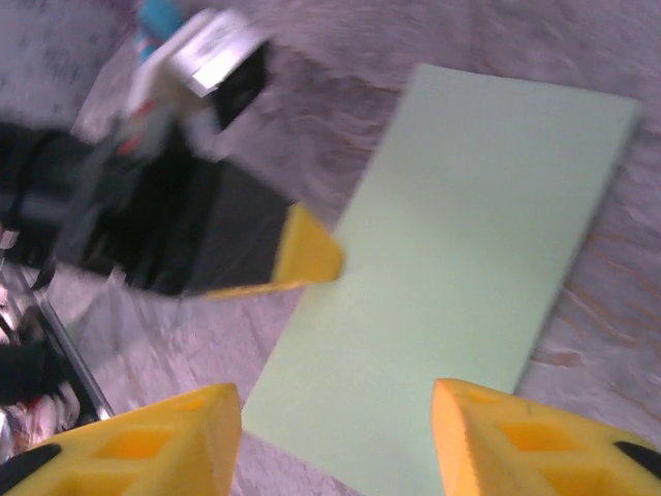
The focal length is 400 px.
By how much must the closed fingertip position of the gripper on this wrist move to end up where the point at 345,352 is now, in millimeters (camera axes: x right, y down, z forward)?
(6, 16, 104)

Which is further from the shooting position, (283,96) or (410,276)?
(283,96)

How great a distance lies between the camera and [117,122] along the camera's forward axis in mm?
148

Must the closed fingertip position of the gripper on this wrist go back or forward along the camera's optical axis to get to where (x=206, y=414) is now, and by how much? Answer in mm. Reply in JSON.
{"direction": "back", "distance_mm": 18}

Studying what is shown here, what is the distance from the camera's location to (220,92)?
18.3 cm

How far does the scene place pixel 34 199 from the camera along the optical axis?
0.504 ft

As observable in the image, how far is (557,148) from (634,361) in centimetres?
9.6

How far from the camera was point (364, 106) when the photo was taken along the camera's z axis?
26.1cm

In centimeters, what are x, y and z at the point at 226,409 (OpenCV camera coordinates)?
(-2.2, 3.4, 8.4)

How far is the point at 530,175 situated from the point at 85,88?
0.629 metres

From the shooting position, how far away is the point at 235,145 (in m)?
0.328

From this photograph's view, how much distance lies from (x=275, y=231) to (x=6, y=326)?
466mm

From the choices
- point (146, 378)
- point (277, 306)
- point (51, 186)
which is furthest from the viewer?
point (146, 378)

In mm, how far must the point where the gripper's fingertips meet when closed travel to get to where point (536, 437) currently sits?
42

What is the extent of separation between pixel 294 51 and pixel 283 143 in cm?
8.4

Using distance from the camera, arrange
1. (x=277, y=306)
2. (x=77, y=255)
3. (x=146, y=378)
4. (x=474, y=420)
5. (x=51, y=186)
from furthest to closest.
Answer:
(x=146, y=378), (x=277, y=306), (x=51, y=186), (x=77, y=255), (x=474, y=420)

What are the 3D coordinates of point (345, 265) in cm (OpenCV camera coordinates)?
(0.7, 0.9, 20.7)

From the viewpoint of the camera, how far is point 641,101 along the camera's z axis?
0.171 metres

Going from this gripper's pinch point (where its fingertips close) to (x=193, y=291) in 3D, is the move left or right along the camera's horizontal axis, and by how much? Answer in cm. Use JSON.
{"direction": "left", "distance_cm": 5.5}

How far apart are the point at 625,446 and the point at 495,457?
2.1 centimetres

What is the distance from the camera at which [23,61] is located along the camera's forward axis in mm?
527

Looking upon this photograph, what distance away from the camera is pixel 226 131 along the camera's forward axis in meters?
0.342

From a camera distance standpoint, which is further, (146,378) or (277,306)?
(146,378)

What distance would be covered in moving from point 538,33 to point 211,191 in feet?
0.606

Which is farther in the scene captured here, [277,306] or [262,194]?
[277,306]

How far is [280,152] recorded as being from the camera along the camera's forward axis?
11.61 inches

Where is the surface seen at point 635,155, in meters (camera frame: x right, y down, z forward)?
(0.127, -0.039, 0.167)
